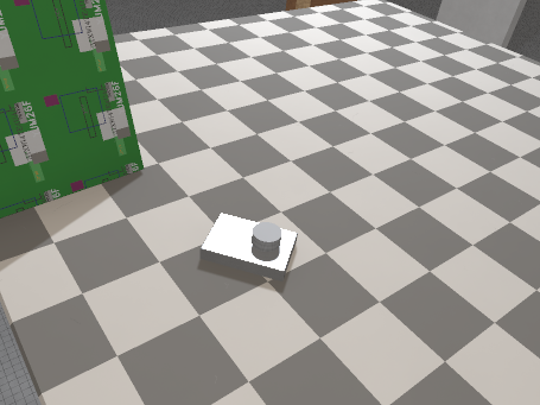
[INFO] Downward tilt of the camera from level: 38 degrees
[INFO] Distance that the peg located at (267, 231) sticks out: 1 cm
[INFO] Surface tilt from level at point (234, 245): 0 degrees
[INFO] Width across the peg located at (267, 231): 2 cm
